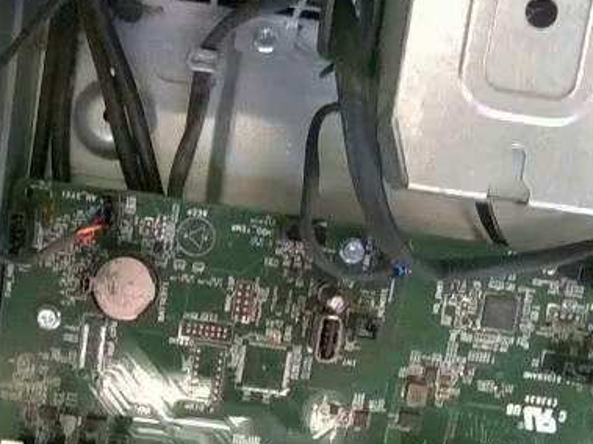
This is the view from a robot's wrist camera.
Which would a lidar pulse from the camera bounce back from later: the round coin battery @ (125, 286) or the metal drive cage? Answer in JSON.
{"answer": "the round coin battery"}
Looking from the camera, where would a wedge on the metal drive cage stop it from drifting sideways into the round coin battery @ (125, 286), right or left? Answer in JSON.
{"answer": "left"}
If the metal drive cage were put where the round coin battery @ (125, 286) is and the round coin battery @ (125, 286) where the metal drive cage is, would the round coin battery @ (125, 286) be moving toward the camera? Answer in JSON.
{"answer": "yes"}
After a pan to centre the metal drive cage that stops halfway, on which side of centre does the metal drive cage remain, right or left? Answer in JSON.
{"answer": "right"}
Suppose the image is rotated 180 degrees. Which of the metal drive cage or the round coin battery @ (125, 286) would end up nearer the bottom edge? Answer in JSON.
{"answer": "the metal drive cage"}
